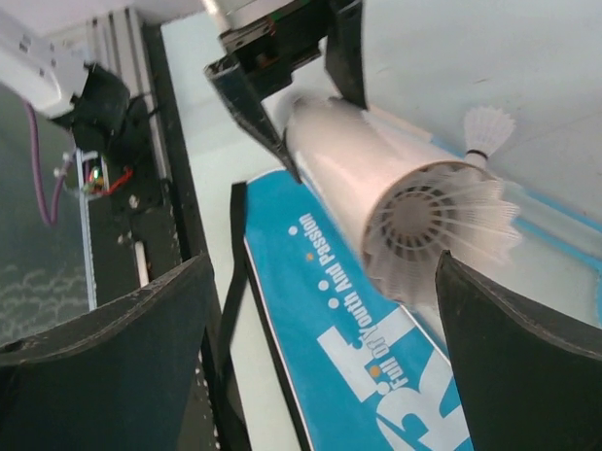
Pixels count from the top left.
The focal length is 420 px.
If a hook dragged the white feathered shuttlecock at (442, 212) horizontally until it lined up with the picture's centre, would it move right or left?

left

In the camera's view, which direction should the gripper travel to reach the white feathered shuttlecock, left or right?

right

